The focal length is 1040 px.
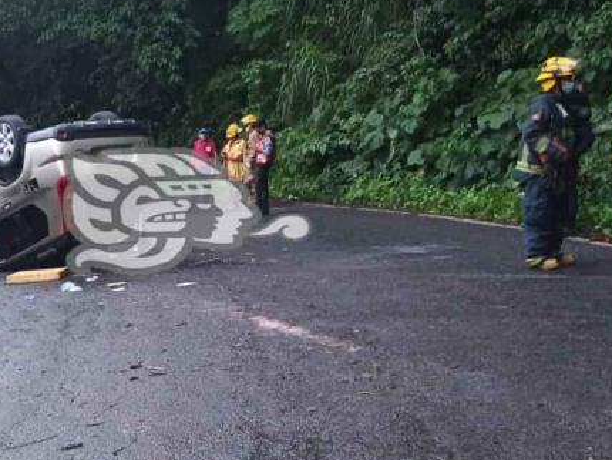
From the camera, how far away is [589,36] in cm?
1443

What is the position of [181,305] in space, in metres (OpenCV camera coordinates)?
(-1.05, 0.64, 8.77)

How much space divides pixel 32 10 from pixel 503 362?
23.9 m

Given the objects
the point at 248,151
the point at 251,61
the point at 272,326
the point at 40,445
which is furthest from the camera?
the point at 251,61

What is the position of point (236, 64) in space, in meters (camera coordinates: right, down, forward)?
(-1.82, -4.36, 27.33)

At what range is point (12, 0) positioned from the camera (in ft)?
90.3

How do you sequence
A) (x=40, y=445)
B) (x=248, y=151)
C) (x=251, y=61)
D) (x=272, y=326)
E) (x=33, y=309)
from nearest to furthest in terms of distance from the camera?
1. (x=40, y=445)
2. (x=272, y=326)
3. (x=33, y=309)
4. (x=248, y=151)
5. (x=251, y=61)

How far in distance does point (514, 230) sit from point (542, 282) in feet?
13.2

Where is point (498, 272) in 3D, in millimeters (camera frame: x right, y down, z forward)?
(1717, 379, 9307)

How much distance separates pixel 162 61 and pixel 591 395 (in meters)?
21.7

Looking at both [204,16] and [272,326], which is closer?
[272,326]

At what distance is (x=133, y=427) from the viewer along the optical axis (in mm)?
5346

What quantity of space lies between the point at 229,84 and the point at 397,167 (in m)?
8.96

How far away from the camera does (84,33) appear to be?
26384mm

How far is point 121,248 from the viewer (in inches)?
459

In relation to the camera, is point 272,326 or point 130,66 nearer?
point 272,326

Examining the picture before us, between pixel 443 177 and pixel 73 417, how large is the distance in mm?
11952

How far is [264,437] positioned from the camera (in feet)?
16.7

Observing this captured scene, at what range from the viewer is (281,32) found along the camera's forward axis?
25062 mm

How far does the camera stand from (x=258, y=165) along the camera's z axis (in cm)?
1525

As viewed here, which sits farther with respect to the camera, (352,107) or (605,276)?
(352,107)

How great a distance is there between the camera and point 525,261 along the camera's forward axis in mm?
9711

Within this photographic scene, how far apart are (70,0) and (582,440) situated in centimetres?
2420
